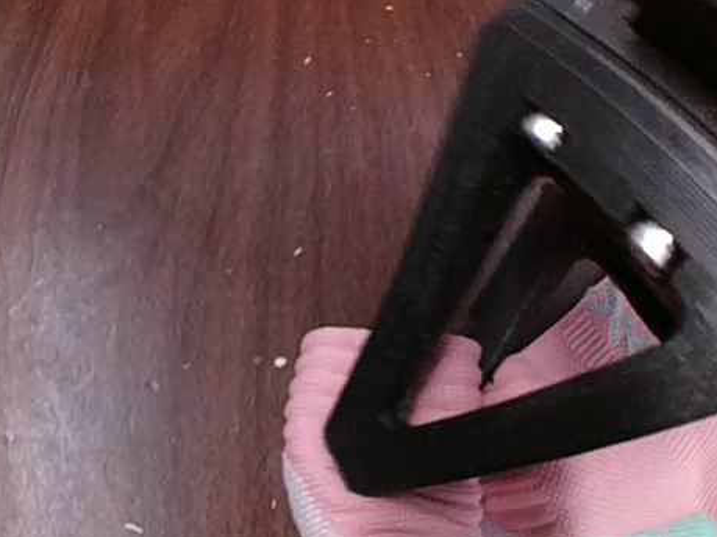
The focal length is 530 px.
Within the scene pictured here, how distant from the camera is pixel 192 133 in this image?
138mm

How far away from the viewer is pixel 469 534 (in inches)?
3.44

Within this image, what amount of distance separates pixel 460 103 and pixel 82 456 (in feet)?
0.330

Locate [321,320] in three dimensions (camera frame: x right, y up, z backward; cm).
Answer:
(-0.9, -1.2, -12.4)

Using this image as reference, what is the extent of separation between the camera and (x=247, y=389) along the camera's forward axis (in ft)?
0.372

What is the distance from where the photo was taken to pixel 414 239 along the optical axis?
8.1 cm

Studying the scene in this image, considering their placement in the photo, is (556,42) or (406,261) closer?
(556,42)

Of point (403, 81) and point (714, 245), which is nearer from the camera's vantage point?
point (714, 245)

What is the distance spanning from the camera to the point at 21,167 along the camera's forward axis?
4.82 inches

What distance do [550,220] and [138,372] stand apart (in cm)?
9.3

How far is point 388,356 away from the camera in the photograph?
8.4 centimetres

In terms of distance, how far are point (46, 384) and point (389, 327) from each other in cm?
7.9

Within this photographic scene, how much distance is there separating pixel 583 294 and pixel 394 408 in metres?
0.068

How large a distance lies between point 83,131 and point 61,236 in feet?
0.108

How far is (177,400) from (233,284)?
0.030 metres

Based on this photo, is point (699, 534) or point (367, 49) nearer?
point (699, 534)

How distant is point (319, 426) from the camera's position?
95mm

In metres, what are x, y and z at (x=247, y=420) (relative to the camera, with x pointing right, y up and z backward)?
(-0.024, -0.033, -0.110)

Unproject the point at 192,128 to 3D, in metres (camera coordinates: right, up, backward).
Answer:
(-0.046, 0.039, -0.139)

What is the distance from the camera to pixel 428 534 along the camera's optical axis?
0.084 metres

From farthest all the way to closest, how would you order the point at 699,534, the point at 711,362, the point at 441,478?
the point at 699,534 > the point at 441,478 > the point at 711,362

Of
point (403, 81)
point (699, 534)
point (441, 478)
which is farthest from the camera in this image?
point (403, 81)

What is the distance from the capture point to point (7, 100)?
5.11 inches
